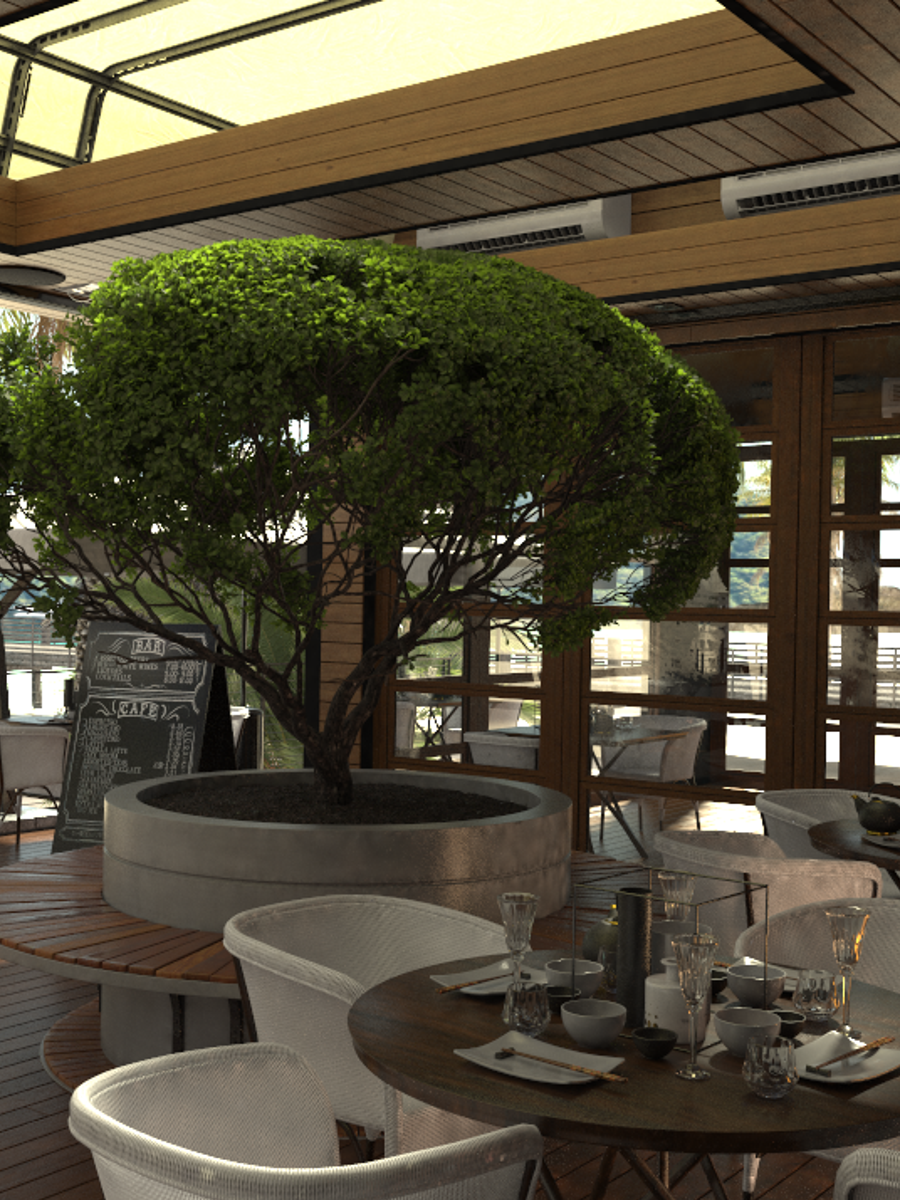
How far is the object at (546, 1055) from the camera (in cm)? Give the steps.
Edges: (455, 1050), (621, 1079)
Actual span ≈ 28.2 cm
Span in pixels = √((621 − 455)² + (1079 − 1050)²) = 169 px
Focal length ≈ 1490 px
Distance = focal length × actual span / span in pixels = 1490 × 28.2 / 169 = 248.6 cm
